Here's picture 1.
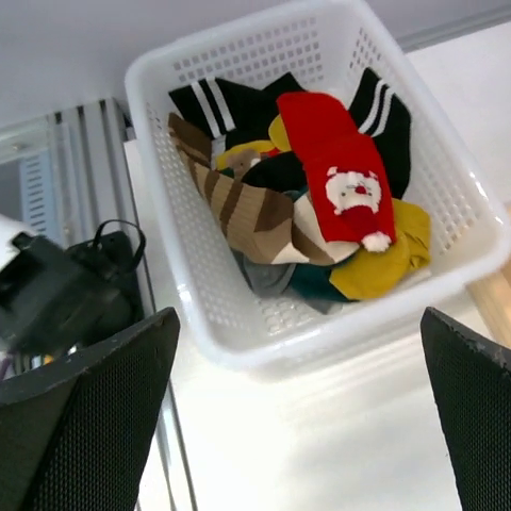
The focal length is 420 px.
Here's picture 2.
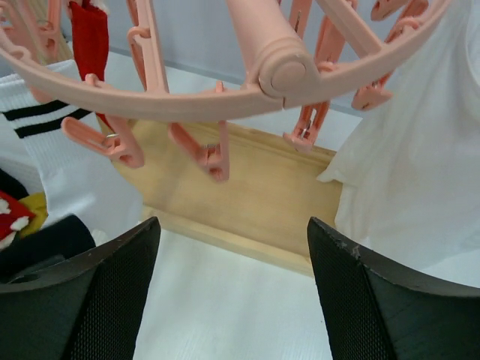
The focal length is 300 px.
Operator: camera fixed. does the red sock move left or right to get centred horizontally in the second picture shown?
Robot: right
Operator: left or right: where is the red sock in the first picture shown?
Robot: right
